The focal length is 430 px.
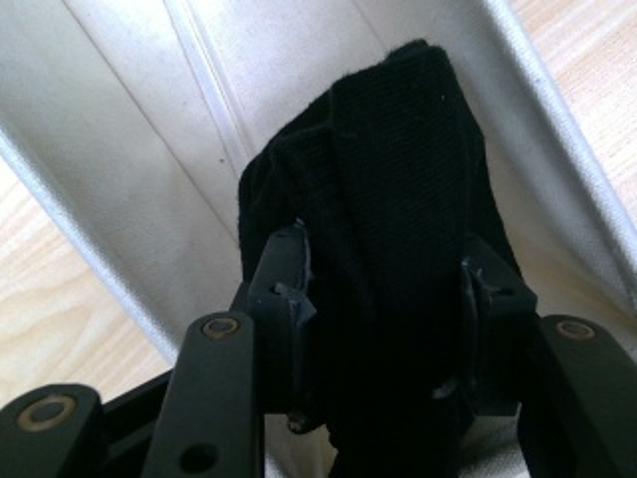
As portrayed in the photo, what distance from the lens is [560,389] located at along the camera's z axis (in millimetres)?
59

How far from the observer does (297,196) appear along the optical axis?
0.091 m

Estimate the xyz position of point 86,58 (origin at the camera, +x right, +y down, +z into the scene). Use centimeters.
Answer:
(-9.2, -7.1, 17.3)

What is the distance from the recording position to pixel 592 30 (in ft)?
0.589

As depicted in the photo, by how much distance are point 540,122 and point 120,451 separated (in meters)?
0.100

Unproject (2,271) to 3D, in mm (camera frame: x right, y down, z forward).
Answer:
(-148, 15, 207)

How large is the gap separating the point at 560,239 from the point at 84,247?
0.395 feet

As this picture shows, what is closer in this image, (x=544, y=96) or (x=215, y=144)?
(x=544, y=96)

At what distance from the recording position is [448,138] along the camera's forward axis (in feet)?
0.275

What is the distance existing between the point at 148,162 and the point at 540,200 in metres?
0.146

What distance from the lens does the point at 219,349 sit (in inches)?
2.64

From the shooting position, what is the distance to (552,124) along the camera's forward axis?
8.9cm

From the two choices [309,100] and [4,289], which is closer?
[309,100]

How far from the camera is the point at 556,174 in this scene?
0.100 meters

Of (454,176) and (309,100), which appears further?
(309,100)

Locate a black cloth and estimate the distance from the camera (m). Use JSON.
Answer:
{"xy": [391, 170], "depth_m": 0.084}

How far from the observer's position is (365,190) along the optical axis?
0.084 metres

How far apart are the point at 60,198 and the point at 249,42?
0.373 ft
